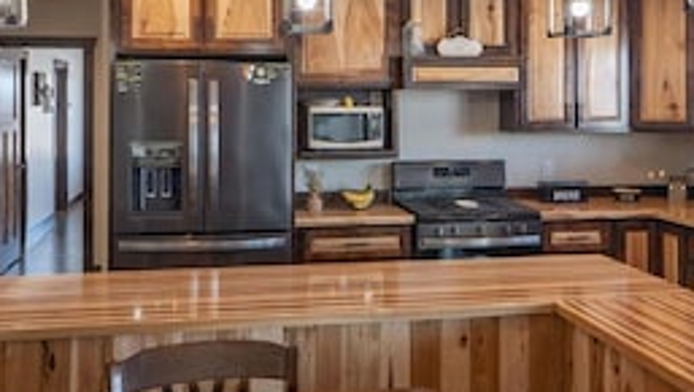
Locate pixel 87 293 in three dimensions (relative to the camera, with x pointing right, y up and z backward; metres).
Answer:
(-0.80, -0.29, -2.39)

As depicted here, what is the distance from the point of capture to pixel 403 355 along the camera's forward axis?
2336mm

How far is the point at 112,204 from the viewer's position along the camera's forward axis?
3822 millimetres

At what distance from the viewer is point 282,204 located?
157 inches

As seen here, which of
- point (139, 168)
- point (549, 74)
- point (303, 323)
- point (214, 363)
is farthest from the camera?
point (549, 74)

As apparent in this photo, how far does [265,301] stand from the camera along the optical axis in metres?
2.31

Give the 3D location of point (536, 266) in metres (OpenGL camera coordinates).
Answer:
(0.68, -0.24, -2.81)

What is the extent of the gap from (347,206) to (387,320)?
227 cm

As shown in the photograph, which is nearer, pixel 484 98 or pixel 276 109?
pixel 276 109

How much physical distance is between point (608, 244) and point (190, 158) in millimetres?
2390

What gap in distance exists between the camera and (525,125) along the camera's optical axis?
4556 millimetres

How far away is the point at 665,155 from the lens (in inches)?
201

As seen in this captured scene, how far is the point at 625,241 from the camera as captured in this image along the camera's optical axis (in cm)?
441

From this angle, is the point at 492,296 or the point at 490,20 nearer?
the point at 492,296

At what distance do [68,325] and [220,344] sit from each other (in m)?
0.48

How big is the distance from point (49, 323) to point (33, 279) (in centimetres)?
56

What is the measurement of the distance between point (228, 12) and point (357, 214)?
1.31m

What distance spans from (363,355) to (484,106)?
9.41 feet

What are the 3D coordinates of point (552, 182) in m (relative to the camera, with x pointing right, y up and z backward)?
(1.32, 0.11, -4.97)

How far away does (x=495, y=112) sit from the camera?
15.9 feet

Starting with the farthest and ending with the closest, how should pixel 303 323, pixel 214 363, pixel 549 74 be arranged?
pixel 549 74 → pixel 303 323 → pixel 214 363

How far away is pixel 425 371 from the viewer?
7.72ft

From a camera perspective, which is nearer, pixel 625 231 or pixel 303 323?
pixel 303 323
